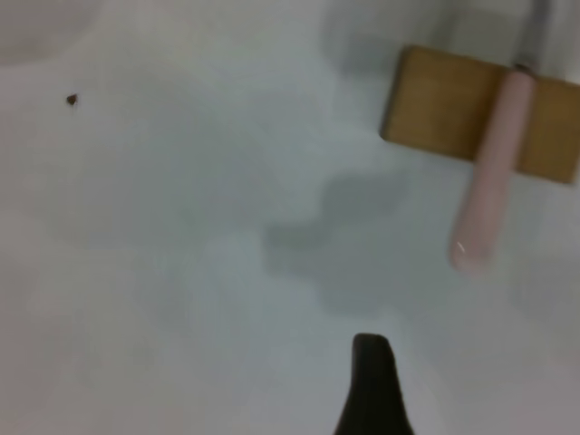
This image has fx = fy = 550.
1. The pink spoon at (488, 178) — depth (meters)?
0.183 m or so.
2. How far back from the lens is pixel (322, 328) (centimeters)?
Pixel (322, 328) sits about 23.9 cm away.
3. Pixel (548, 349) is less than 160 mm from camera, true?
No
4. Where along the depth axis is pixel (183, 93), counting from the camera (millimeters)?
223 mm.
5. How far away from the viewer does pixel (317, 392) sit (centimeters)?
Close to 24.6 cm.
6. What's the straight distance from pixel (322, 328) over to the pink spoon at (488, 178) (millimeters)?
Around 97 mm, point to point.
